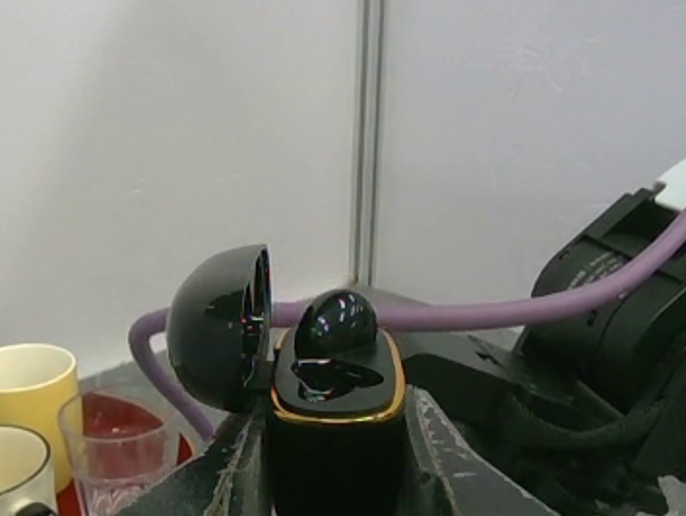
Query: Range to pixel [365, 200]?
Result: ~108.5 centimetres.
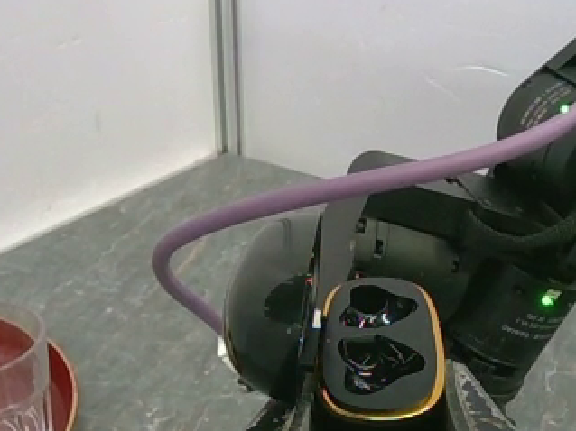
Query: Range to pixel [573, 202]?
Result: ~27.2 centimetres.
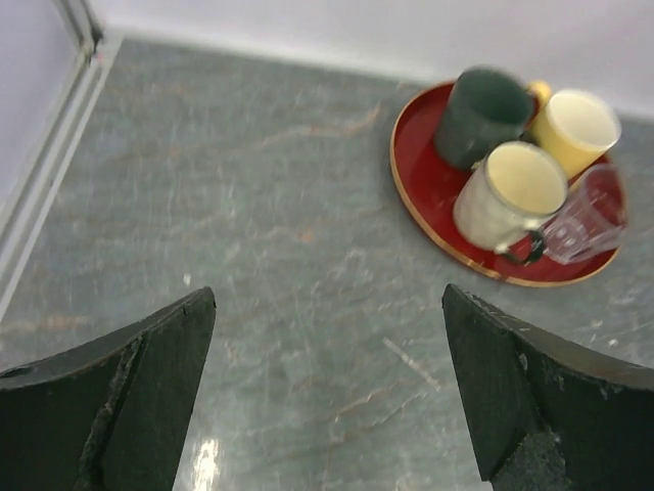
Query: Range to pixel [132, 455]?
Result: ~9.0 centimetres.
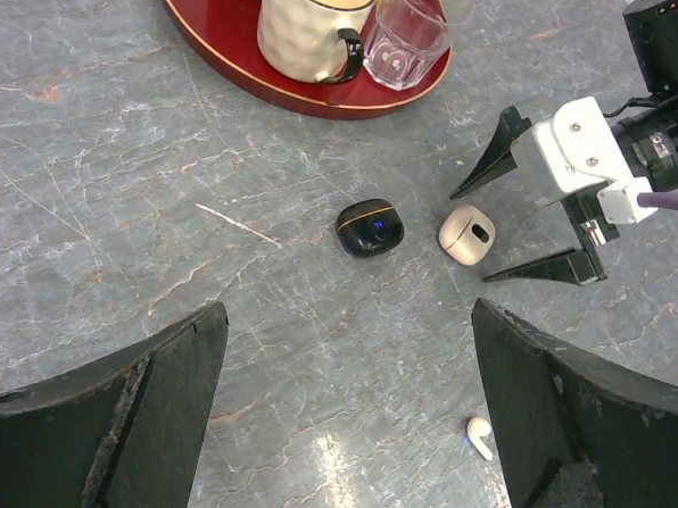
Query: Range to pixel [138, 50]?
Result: ~37.1 centimetres.
